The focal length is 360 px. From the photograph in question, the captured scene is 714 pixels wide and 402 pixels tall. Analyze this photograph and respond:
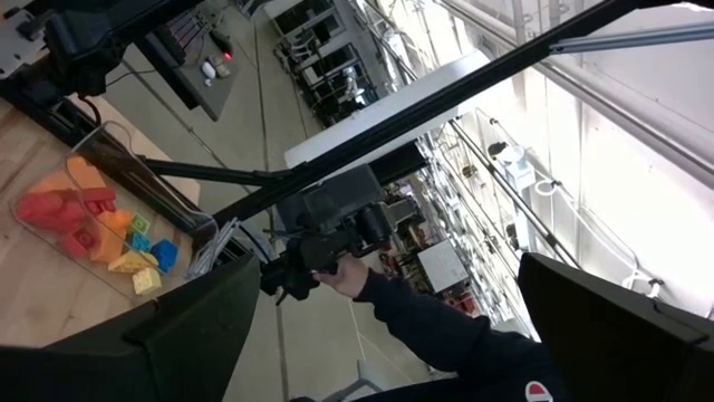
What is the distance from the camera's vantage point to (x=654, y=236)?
323.7 cm

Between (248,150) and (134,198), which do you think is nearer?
(134,198)

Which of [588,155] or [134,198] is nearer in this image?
[134,198]

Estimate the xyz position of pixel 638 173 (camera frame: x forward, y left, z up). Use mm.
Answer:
(3084, -2402, 265)

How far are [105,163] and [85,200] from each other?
13.0cm

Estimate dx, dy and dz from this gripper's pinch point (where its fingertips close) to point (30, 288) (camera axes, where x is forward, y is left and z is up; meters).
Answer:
(0.314, 0.399, -0.081)

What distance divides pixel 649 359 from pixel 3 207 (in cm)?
61.8

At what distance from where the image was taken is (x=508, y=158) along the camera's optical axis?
183.01 inches

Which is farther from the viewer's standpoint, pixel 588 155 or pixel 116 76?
pixel 588 155

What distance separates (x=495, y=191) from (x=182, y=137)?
390.4 cm

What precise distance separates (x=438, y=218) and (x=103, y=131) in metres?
4.762

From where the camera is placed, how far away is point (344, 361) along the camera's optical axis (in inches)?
131.01

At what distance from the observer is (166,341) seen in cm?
6.4

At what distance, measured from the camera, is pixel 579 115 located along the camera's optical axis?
11.245 feet

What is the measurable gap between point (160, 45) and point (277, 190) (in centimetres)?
54.2

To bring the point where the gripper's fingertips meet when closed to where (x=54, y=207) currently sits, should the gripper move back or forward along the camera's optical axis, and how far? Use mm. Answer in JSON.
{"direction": "forward", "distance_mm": 356}

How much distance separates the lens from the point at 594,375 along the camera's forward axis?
0.078m

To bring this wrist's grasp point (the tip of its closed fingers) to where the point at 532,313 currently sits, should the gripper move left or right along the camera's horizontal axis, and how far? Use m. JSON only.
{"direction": "right", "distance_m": 0.038}

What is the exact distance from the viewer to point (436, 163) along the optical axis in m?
5.144

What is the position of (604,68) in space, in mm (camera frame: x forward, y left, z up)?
(2840, -1938, 1076)

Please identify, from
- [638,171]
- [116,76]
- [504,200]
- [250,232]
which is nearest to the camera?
[250,232]

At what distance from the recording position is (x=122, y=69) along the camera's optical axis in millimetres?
2259

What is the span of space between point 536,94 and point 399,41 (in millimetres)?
2095

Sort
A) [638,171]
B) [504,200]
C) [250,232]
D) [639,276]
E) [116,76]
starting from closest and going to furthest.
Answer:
[250,232] < [116,76] < [638,171] < [639,276] < [504,200]

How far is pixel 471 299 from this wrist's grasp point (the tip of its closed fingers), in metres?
5.259

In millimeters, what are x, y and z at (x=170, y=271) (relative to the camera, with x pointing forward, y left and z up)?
(641, 338, -120)

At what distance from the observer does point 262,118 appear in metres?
4.266
